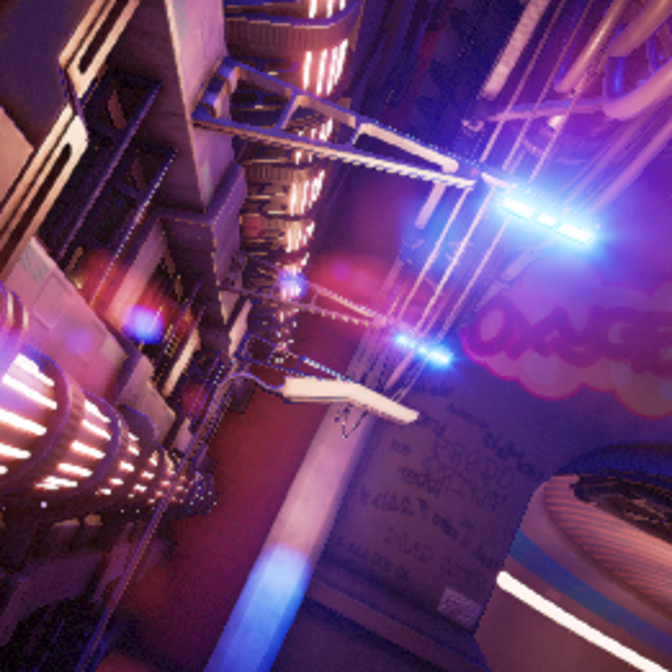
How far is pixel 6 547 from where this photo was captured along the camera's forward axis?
773 cm

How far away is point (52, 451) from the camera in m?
4.70

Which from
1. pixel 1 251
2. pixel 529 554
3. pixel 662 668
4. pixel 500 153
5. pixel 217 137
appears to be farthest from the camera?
pixel 662 668

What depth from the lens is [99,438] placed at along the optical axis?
6.13 metres

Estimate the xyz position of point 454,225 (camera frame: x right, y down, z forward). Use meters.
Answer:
(1.79, -1.79, 13.41)

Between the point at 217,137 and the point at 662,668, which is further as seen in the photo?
the point at 662,668

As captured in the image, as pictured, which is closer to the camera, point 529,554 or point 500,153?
point 500,153

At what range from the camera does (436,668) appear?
20.0 meters

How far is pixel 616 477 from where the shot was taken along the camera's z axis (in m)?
26.8

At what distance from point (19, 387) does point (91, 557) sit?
8.22m

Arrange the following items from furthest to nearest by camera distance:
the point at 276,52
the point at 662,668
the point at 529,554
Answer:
1. the point at 662,668
2. the point at 529,554
3. the point at 276,52

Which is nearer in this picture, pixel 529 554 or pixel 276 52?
pixel 276 52

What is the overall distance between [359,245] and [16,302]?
2165cm

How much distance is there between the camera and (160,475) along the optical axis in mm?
9540

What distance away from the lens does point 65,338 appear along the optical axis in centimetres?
601

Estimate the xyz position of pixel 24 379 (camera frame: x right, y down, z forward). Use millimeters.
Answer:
(-1621, 223, 4086)

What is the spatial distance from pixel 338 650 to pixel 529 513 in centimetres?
2254

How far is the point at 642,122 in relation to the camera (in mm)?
7745

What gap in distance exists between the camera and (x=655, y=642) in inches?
2310

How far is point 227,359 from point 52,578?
7274mm

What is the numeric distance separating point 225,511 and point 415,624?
587 cm

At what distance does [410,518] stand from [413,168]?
52.2 ft

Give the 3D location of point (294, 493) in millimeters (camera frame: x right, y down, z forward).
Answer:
(-1034, 3462, 18542)
